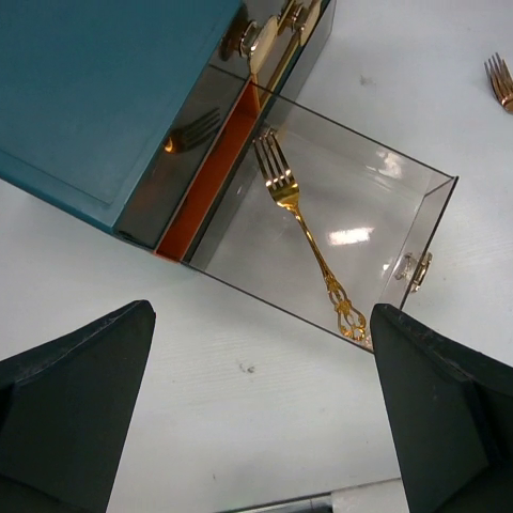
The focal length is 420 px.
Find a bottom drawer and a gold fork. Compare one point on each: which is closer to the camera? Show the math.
Bottom drawer: at (372, 202), depth: about 47.1 cm
Gold fork: at (282, 186), depth: about 35.9 cm
Depths: 35.9 < 47.1
Closer: gold fork
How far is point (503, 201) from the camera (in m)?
0.47
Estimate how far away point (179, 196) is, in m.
0.31
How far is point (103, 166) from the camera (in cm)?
24.1
